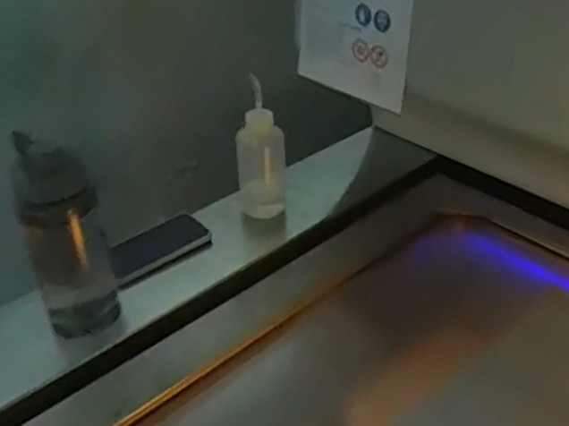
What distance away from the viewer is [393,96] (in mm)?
834

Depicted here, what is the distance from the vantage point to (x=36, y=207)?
24.22 inches

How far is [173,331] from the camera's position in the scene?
0.767 metres

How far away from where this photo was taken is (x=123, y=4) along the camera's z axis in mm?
1348

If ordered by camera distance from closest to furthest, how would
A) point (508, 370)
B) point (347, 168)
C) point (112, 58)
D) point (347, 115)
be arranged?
1. point (508, 370)
2. point (347, 115)
3. point (347, 168)
4. point (112, 58)

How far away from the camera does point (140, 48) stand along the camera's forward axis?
1.397 metres

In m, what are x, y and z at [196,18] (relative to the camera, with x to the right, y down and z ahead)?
(-0.212, -0.467, 1.447)

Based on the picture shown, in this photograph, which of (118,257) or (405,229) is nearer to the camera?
(118,257)

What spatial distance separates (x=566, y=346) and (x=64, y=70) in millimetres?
1136

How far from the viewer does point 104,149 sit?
1.462 m

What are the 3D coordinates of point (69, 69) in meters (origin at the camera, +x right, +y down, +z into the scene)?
(-0.483, -0.322, 1.352)

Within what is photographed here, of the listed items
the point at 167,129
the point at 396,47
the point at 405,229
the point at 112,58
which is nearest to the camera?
the point at 396,47

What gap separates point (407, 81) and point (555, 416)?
17.80 inches

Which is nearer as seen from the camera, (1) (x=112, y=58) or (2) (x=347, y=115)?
(2) (x=347, y=115)

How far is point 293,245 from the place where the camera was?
0.877m

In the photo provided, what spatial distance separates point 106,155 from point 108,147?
0.070 ft

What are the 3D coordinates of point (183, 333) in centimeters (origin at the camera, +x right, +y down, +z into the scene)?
(-13.0, 15.5, 77.5)

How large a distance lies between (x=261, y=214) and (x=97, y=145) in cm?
69.4

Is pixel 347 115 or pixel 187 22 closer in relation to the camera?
pixel 347 115

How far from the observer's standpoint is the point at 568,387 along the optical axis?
71.8cm

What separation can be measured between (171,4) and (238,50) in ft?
0.719

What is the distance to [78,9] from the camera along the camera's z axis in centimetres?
129.2

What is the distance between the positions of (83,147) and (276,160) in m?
0.720
